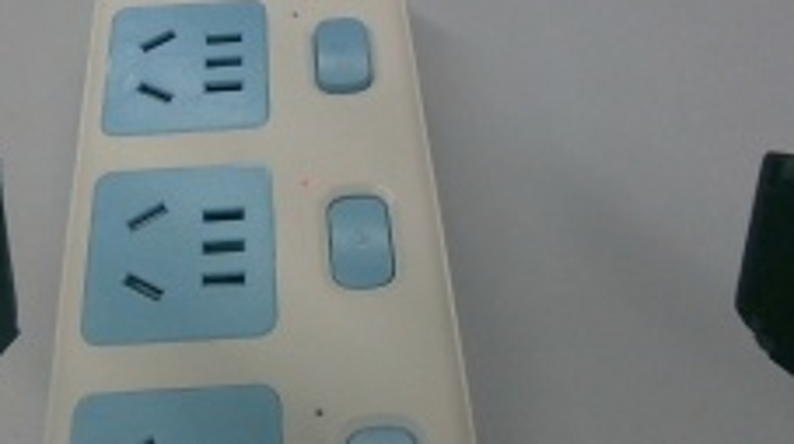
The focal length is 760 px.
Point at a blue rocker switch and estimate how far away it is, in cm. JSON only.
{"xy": [362, 249], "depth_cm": 13.8}
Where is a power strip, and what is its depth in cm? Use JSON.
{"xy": [264, 417], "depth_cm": 12.3}
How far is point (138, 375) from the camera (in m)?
0.128
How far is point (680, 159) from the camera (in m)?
0.181
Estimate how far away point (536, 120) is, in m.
0.188
